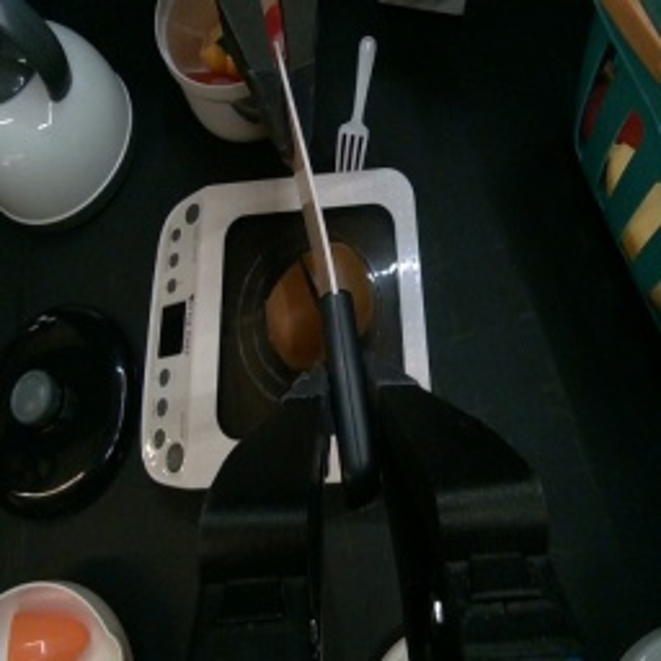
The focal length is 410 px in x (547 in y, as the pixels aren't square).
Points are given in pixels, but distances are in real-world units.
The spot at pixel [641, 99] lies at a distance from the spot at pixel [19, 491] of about four hundred thirteen millimetres.
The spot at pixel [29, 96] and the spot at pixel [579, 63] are four hundred twenty-seven millimetres apart.
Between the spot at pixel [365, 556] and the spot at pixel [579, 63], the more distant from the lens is the spot at pixel [579, 63].
